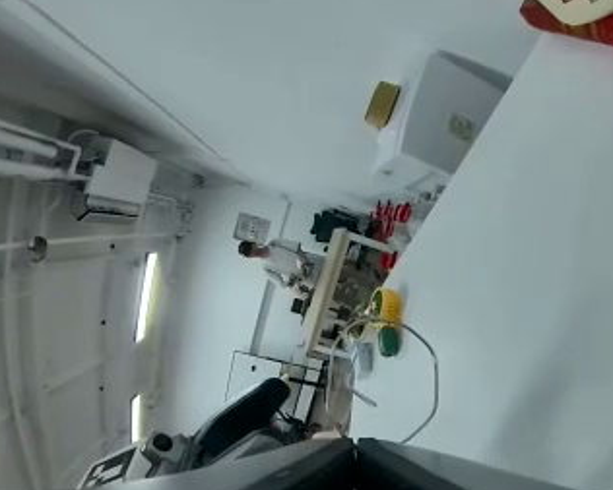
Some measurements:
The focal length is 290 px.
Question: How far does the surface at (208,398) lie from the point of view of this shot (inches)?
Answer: 198.9 in.

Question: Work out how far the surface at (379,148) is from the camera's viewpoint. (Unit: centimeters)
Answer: 79.0 cm.

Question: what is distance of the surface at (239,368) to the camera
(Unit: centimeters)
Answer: 500.7 cm.

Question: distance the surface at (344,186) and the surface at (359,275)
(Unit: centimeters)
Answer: 128.0 cm.

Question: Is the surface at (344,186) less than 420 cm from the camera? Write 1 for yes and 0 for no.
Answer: 1

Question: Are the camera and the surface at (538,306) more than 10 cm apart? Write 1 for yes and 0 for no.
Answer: 1

